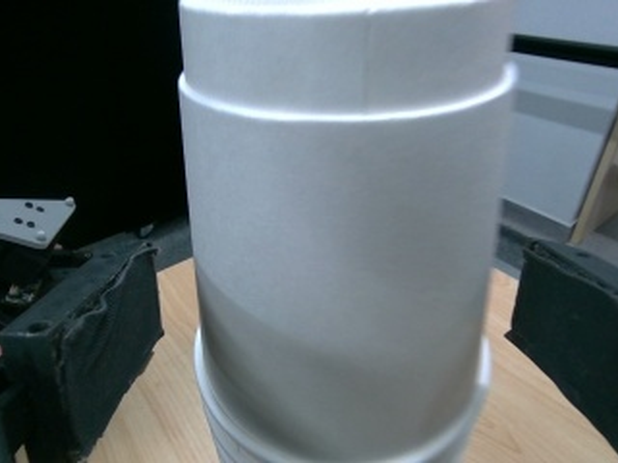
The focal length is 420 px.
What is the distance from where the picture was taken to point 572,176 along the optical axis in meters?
1.324

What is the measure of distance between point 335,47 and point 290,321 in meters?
0.052

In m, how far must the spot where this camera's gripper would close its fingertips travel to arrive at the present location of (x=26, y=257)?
0.257

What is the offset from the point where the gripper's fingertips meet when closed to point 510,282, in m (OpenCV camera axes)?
(0.232, 0.054, 0.388)

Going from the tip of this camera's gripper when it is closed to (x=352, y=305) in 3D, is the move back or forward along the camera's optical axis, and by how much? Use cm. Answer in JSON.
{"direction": "back", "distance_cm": 3.0}

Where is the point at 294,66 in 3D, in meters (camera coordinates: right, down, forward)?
(-0.002, -0.026, 0.067)

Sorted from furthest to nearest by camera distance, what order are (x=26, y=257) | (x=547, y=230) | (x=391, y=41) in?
1. (x=547, y=230)
2. (x=26, y=257)
3. (x=391, y=41)

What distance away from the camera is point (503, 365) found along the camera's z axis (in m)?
0.406

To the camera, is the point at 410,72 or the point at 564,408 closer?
the point at 410,72

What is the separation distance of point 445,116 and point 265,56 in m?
0.031

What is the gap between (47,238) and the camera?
0.902ft

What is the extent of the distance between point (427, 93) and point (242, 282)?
0.051 meters

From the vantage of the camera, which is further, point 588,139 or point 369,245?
point 588,139

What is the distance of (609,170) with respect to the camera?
1278 mm

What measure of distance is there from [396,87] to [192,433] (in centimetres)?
37.5

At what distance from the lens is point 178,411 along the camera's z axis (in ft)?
1.249

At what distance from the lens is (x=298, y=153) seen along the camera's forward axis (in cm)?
7.1

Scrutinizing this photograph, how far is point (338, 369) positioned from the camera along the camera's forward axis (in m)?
0.089

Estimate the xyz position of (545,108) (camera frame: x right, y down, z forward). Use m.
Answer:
(0.735, -0.382, 1.311)

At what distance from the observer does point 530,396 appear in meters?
0.379

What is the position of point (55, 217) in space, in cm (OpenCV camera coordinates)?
(-17.8, -1.0, 29.0)

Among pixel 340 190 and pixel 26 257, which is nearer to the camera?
pixel 340 190

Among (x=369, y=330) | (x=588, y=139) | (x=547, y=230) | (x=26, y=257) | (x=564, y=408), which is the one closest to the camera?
(x=369, y=330)

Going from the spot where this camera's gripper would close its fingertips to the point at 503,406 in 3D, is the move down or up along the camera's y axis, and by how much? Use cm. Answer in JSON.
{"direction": "down", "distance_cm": 14.8}

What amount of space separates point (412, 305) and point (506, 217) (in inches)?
64.03

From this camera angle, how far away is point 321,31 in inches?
2.50
